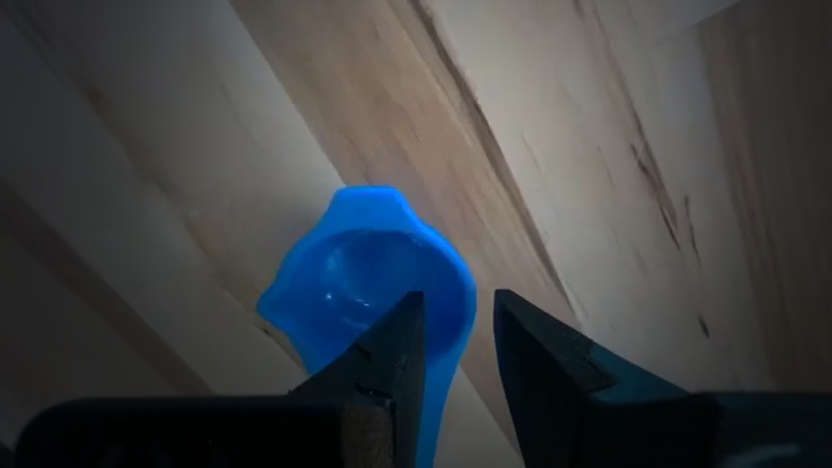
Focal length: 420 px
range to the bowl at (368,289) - 5.3 inches
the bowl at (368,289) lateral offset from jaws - left 1.1 inches
